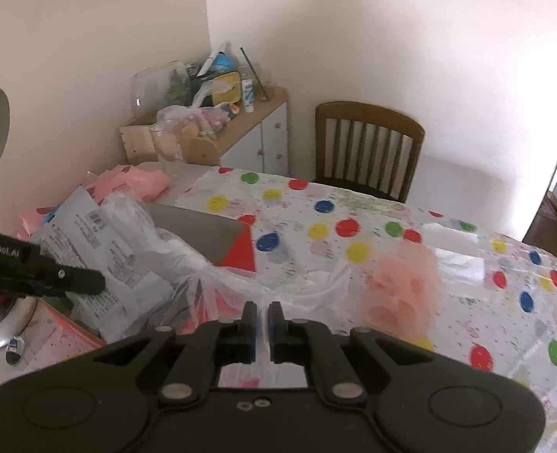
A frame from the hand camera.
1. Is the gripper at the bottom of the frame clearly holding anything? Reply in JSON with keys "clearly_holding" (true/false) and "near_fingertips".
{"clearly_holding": false, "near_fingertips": "clear crinkly plastic"}
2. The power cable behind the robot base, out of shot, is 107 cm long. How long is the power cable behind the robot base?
107 cm
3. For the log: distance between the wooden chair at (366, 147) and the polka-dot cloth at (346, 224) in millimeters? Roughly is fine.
746 mm
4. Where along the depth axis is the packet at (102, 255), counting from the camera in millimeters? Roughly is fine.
201 mm
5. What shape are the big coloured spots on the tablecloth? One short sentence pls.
The big coloured spots are round.
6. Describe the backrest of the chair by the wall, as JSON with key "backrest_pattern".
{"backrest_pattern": "vertical slats"}
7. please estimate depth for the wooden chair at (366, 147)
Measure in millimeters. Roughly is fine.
1145 mm
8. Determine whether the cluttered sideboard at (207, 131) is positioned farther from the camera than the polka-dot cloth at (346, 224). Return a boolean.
true
